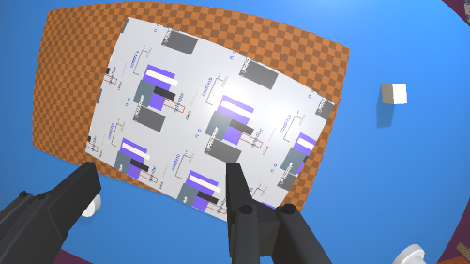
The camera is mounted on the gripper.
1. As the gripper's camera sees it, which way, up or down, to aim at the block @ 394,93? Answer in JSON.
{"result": "up"}
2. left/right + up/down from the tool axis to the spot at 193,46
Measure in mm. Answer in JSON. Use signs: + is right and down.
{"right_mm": 5, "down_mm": -83}
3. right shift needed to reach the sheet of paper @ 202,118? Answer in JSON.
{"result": true}
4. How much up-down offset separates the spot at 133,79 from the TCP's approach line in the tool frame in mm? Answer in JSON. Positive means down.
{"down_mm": -46}
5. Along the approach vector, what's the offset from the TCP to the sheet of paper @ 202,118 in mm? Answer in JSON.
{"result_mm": 155}
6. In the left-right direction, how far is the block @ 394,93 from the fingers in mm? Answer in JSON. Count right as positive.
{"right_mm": 261}
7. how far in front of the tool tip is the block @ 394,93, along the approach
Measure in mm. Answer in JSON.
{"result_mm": 114}
